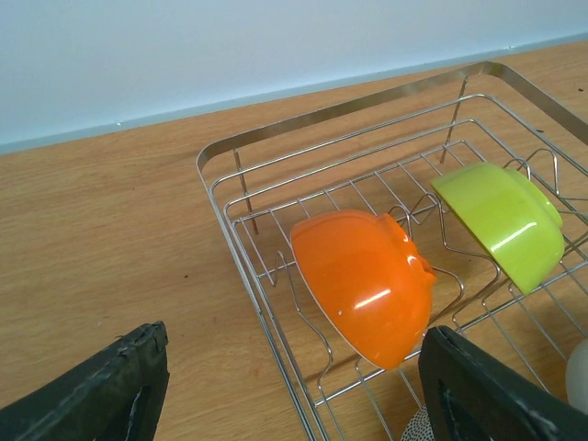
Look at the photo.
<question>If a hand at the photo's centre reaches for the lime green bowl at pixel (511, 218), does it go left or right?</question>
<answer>right</answer>
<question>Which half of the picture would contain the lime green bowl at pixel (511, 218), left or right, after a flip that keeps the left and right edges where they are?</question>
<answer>right</answer>
